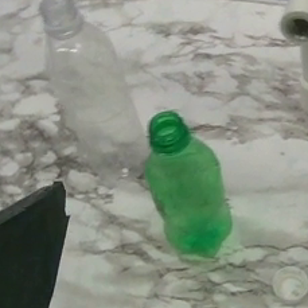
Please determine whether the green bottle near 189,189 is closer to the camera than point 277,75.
Yes.
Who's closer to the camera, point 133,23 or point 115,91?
point 115,91
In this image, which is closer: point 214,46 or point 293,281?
point 293,281
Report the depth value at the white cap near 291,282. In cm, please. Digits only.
44.6
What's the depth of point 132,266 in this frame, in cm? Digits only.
49.9
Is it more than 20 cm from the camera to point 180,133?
Yes.
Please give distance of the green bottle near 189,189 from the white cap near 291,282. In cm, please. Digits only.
13.0
